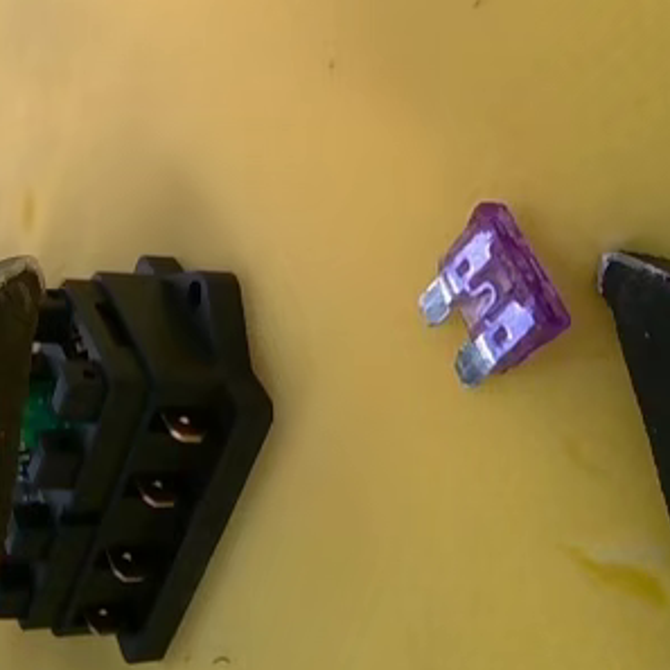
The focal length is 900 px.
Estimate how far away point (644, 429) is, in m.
0.094
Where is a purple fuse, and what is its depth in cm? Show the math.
Position in the image: (499, 294)
Edges: (454, 242), (524, 360)
Span in the image = √((524 − 454)² + (360 − 242)²) = 137 px
Physical span ≈ 1.7 cm
Depth = focal length × physical span / span in the image = 900 × 1.7 / 137 = 11.2 cm
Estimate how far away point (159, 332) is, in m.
0.149
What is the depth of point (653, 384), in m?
0.088
